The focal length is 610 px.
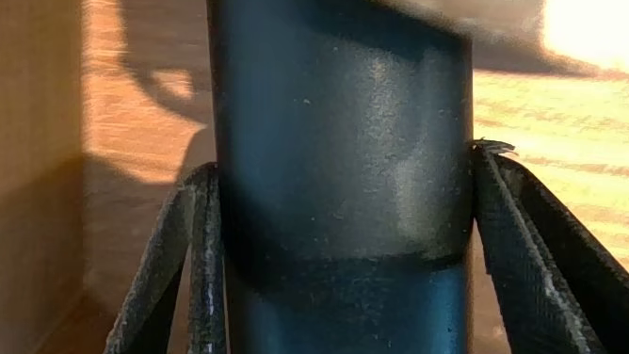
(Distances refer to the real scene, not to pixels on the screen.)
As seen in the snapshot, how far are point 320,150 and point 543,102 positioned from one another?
9.2 cm

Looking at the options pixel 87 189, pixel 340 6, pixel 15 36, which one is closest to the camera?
pixel 340 6

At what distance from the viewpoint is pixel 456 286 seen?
0.354 feet

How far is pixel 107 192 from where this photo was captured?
0.612ft

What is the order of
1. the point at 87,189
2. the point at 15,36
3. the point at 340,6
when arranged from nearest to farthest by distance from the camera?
the point at 340,6
the point at 15,36
the point at 87,189

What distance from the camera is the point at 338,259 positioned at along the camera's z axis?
3.90 inches

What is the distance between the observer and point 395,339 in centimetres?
10.3

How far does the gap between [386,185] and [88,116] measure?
115 mm

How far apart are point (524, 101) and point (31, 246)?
5.33 inches

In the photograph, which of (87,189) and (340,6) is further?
(87,189)

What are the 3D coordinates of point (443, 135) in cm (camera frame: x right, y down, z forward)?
(2.0, -0.7, 10.1)

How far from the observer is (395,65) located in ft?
0.309

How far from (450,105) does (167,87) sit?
0.325ft

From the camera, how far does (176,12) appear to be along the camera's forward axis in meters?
0.166

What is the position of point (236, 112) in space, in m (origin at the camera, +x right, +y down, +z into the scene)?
(-0.013, -0.011, 0.101)

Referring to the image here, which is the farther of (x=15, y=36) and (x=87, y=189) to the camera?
(x=87, y=189)

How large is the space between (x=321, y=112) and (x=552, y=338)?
44mm

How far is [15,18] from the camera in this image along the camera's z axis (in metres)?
0.127

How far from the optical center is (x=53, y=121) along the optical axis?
0.514ft

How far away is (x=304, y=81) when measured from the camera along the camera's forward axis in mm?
95

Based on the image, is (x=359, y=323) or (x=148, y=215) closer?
(x=359, y=323)

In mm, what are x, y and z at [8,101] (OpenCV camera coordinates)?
(-70, -17, 131)

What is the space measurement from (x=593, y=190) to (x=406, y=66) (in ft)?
0.330
